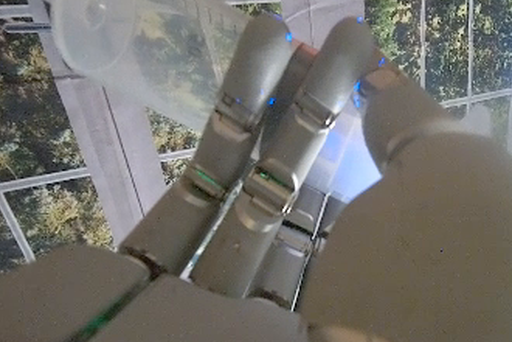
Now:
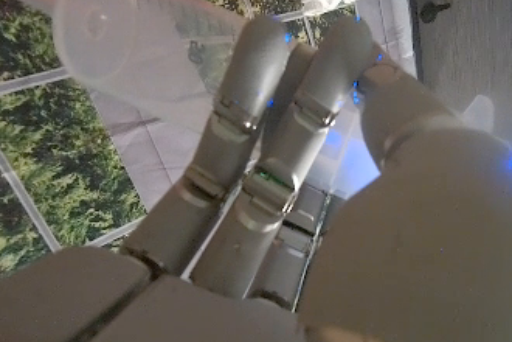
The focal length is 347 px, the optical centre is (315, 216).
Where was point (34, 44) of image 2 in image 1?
out of view
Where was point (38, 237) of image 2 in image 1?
hidden
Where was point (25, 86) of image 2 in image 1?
[244, 2]
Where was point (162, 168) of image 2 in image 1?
hidden
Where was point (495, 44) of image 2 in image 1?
out of view
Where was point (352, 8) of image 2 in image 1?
out of view
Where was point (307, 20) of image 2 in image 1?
out of view
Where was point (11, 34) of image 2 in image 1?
out of view
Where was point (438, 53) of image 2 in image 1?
out of view
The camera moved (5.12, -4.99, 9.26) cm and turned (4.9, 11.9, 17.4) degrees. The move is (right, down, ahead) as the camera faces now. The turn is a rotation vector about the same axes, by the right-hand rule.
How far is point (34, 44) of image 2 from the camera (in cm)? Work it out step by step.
Same point in image 1: out of view, so can't triangulate
Depth ≈ 40.6 cm
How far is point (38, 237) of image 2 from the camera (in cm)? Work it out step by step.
Same point in image 1: hidden, so can't triangulate
Depth ≈ 43.3 cm
